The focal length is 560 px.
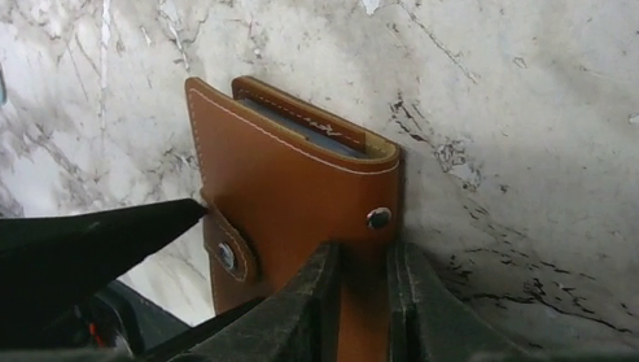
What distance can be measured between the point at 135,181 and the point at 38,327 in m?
0.12

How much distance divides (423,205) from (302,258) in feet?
0.14

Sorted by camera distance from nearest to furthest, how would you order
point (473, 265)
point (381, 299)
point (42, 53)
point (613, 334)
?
point (613, 334) → point (473, 265) → point (381, 299) → point (42, 53)

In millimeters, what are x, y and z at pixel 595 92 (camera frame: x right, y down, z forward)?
(49, -16, 95)

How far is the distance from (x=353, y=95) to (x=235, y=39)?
0.175ft

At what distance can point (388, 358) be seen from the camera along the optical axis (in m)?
0.17

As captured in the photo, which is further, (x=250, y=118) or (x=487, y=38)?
(x=250, y=118)

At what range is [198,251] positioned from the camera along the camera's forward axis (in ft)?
0.87

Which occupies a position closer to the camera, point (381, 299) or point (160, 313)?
point (381, 299)

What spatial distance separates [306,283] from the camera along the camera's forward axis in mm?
112

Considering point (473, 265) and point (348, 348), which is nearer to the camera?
point (473, 265)

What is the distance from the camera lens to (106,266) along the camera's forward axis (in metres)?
0.19

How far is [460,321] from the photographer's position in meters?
0.09

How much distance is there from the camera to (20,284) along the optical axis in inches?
6.60

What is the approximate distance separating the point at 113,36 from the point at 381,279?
0.17m

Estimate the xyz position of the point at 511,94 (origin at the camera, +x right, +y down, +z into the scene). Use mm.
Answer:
(39, -17, 109)

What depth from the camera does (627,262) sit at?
0.10m

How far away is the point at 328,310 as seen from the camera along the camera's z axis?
11.6 centimetres

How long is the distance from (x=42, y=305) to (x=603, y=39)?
172 mm

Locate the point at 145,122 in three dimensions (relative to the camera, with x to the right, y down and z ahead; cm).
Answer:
(-7.5, -2.6, 25.9)

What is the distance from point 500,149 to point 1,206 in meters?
0.66

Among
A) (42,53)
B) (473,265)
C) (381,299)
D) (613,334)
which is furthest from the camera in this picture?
(42,53)

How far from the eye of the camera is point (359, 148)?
14.6 centimetres
